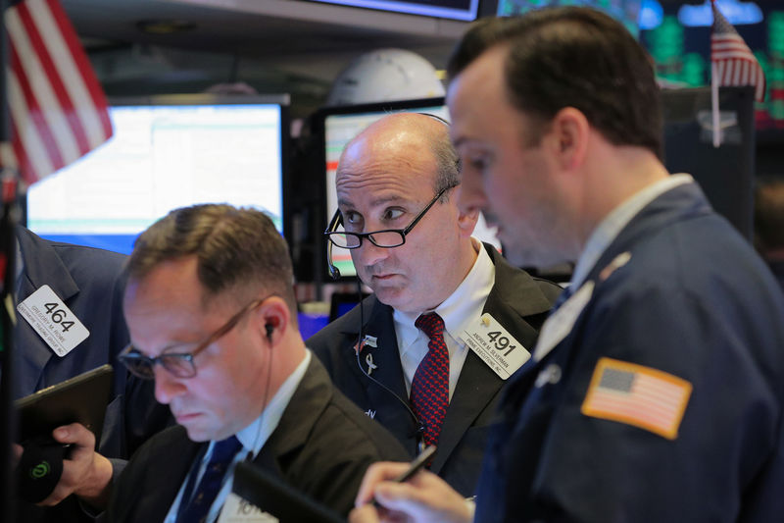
**The black eyeglasses at pixel (x=178, y=359) vs the white name badge at pixel (x=562, y=321): which is larger in real life?
Options: the white name badge | the black eyeglasses**
the black eyeglasses

**closer one? the black eyeglasses at pixel (x=178, y=359) / the computer monitor at pixel (x=166, y=167)
Options: the computer monitor | the black eyeglasses**
the black eyeglasses

